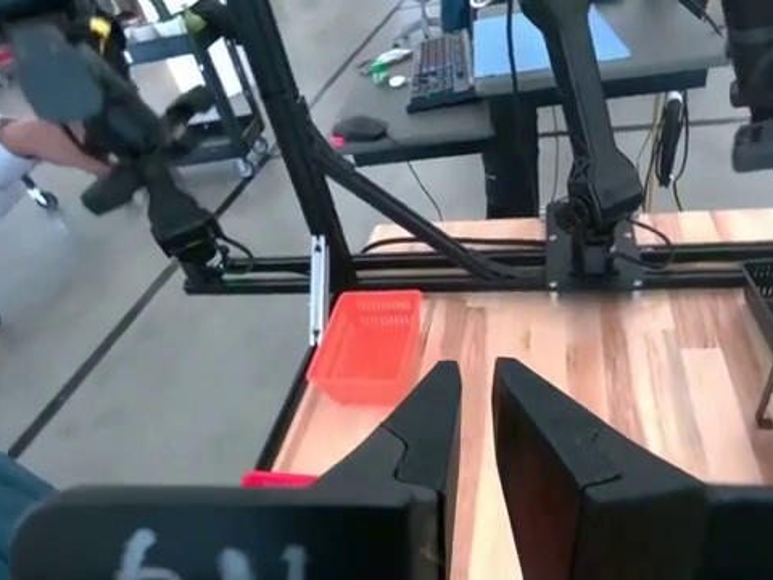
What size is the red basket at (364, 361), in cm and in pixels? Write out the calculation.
Physical span ≈ 12.6 cm
Opposite edges: (321, 343), (417, 349)
Span in pixels = √((417 - 321)² + (349 - 343)²) = 96 px
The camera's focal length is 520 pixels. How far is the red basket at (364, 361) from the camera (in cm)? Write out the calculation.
Distance from the camera = focal length · physical span / span in pixels = 520 · 12.6 / 96 = 68.2 cm
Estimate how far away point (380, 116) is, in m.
1.166
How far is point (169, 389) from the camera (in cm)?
212.2
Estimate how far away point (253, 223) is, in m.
2.920
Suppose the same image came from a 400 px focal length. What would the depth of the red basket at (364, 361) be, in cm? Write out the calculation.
Distance from the camera = focal length · physical span / span in pixels = 400 · 12.6 / 96 = 52.5 cm
